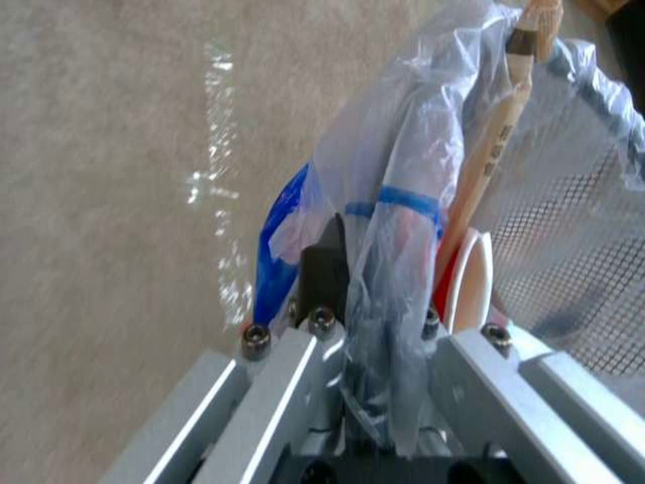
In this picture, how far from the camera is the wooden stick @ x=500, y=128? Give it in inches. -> It's roughly 4.9 in from the lens.
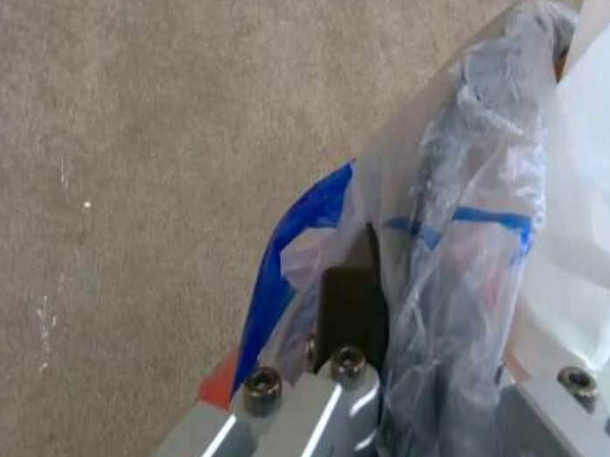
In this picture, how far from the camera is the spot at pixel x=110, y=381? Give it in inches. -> It's roughly 16.3 in from the lens.
